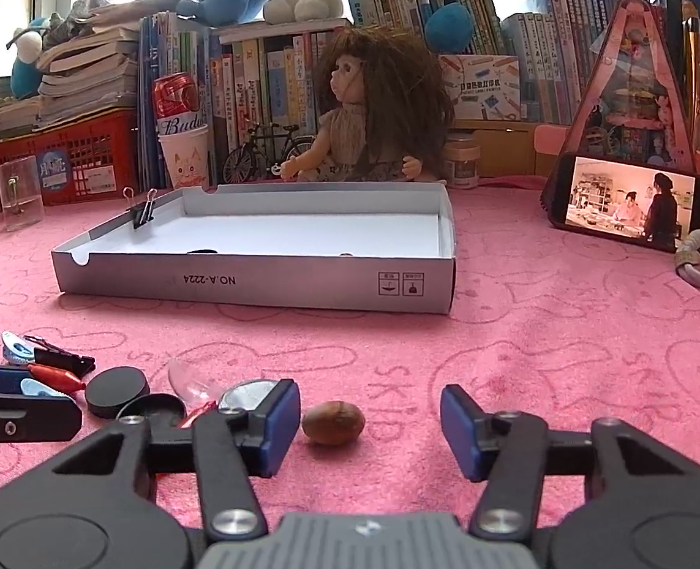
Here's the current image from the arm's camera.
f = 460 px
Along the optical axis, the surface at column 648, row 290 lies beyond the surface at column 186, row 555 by 238 millimetres.
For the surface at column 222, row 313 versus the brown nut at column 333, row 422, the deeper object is the surface at column 222, row 313.
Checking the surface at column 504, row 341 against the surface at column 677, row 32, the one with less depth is the surface at column 504, row 341.
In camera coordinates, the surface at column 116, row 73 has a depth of 614 millimetres.
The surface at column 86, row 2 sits 688 millimetres from the camera.
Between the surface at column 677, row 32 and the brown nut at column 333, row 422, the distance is 760 millimetres.
